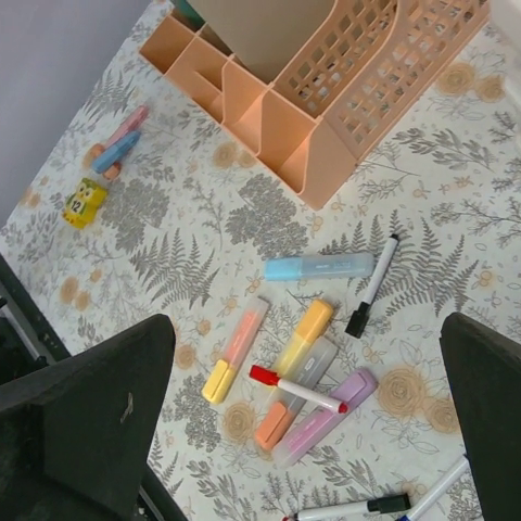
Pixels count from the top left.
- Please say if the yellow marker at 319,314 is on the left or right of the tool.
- right
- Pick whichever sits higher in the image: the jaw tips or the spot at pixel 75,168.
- the spot at pixel 75,168
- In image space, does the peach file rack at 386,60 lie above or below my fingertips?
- above
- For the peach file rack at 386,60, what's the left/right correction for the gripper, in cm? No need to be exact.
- right 7 cm
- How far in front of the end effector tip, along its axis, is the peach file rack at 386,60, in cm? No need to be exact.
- 34 cm
